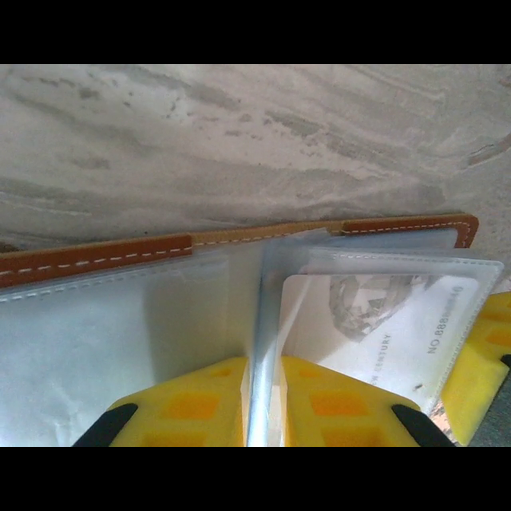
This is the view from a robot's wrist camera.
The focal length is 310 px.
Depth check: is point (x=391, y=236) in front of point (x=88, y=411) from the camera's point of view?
no

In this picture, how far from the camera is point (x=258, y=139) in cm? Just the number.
7.1

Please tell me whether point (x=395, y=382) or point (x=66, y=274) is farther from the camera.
point (x=395, y=382)

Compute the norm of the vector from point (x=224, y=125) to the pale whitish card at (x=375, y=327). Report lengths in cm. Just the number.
6.7

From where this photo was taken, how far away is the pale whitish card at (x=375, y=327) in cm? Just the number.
8.9

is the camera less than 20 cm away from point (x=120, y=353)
yes

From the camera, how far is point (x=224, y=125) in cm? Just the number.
6.7

